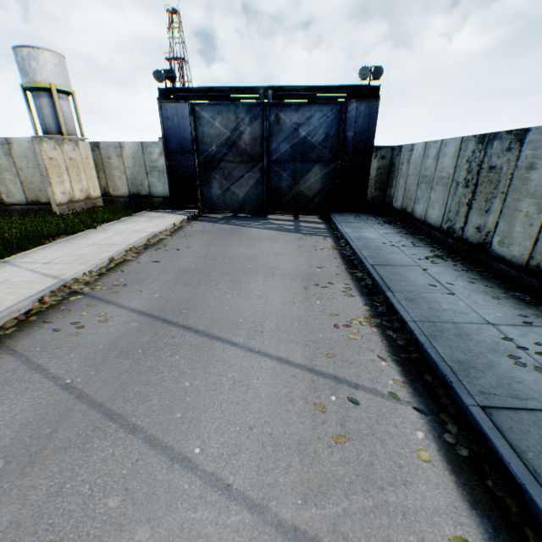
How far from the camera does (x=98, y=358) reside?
14.2 ft

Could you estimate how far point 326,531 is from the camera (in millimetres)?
2322

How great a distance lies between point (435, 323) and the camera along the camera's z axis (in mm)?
4926

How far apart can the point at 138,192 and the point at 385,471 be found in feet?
55.9

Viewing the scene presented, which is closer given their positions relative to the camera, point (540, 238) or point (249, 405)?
point (249, 405)

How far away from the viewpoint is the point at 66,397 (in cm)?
362

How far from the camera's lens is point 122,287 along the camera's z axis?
22.1ft

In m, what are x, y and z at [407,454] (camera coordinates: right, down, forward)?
(1.48, 1.99, 2.94)

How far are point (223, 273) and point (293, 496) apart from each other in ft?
18.6

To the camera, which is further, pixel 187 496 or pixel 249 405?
pixel 249 405

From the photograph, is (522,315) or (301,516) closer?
(301,516)

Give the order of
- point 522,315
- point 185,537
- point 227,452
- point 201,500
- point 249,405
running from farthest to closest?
point 522,315 → point 249,405 → point 227,452 → point 201,500 → point 185,537

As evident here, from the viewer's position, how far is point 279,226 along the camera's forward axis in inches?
510

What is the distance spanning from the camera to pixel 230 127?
14.2 metres

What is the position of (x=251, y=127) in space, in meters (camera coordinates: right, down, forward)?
(-0.99, -7.49, 14.14)

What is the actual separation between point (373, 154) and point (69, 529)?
16081 millimetres

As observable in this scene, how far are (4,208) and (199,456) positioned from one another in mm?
16640

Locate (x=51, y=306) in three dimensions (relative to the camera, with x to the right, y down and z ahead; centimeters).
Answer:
(-472, 77, 582)

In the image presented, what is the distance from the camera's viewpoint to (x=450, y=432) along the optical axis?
318 cm

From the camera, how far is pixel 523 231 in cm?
603

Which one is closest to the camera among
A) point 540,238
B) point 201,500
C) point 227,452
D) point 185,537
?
point 185,537

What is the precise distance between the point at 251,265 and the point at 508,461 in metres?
6.54

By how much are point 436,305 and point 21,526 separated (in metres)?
6.59
